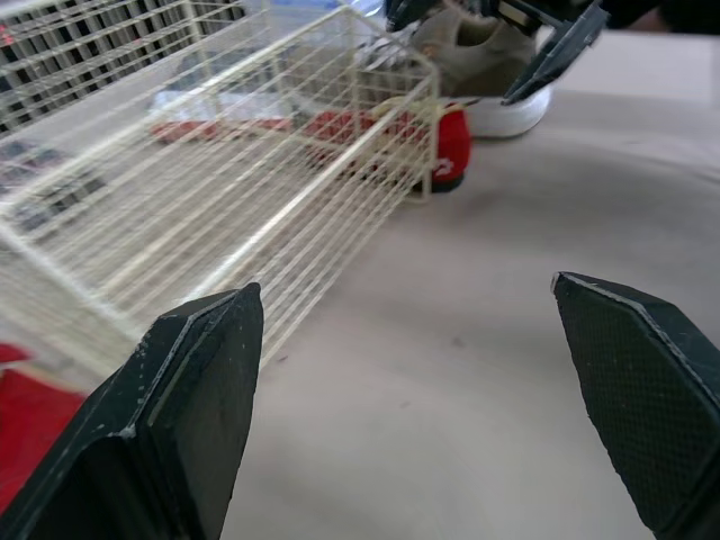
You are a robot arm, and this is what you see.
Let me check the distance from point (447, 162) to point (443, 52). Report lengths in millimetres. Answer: approx. 121 millimetres
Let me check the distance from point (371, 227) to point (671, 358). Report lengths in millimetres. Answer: approx. 276 millimetres
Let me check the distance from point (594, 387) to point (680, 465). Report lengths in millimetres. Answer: approx. 24 millimetres
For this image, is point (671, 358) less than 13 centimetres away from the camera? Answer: yep
